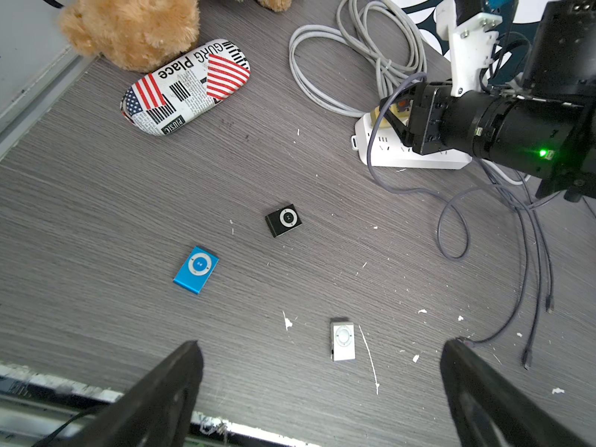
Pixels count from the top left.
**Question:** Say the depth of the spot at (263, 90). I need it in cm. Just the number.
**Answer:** 36.2

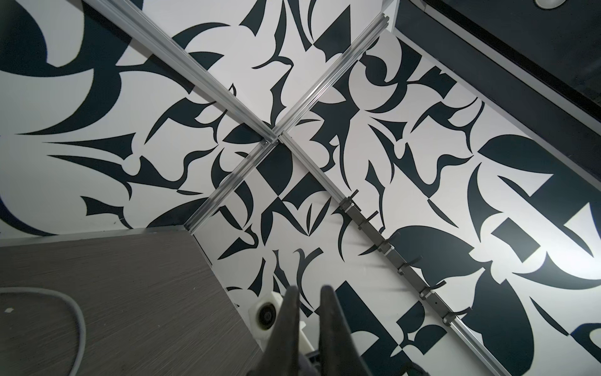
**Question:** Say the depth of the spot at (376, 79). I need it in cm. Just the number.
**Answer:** 70.0

